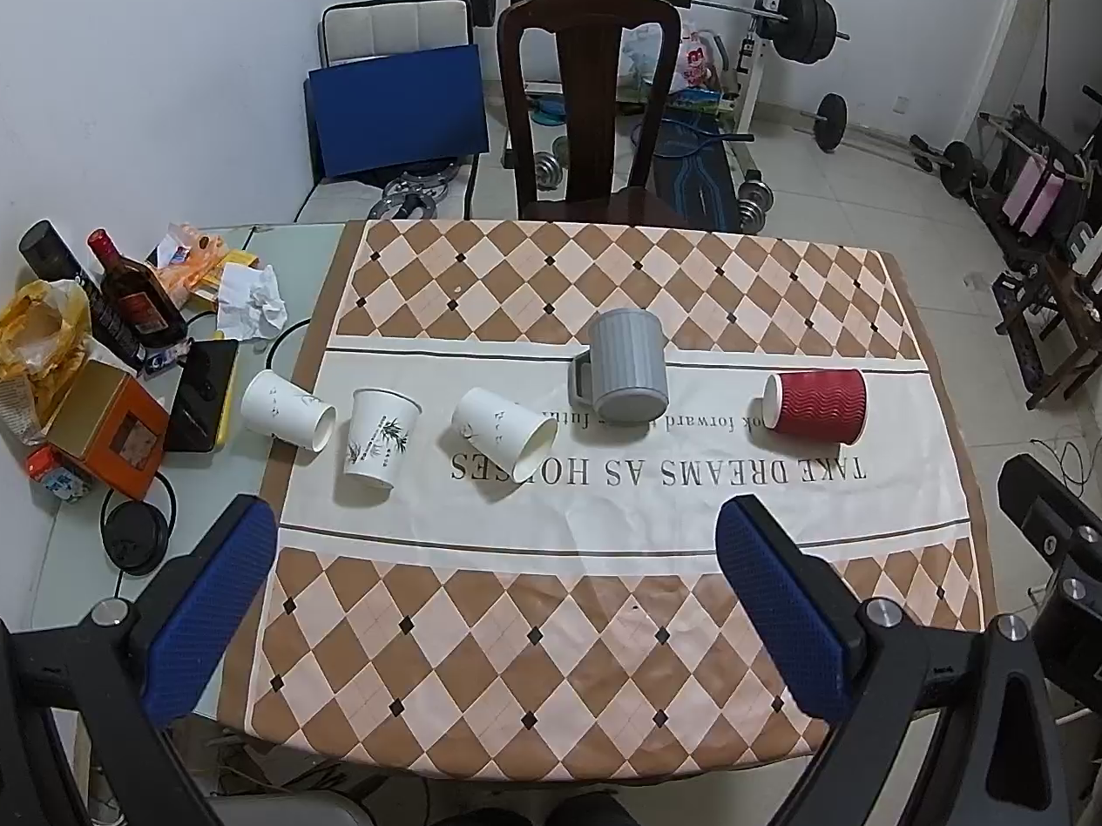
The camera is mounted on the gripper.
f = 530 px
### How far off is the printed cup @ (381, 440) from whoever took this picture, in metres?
about 0.504 metres

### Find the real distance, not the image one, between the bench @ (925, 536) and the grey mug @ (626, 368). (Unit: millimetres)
about 437 millimetres

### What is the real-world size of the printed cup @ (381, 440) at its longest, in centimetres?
about 9.2 centimetres

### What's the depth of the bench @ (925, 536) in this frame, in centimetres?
about 44.7 centimetres

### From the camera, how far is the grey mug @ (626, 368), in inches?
about 20.5 inches

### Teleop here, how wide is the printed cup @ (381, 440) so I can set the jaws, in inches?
about 2.3 inches

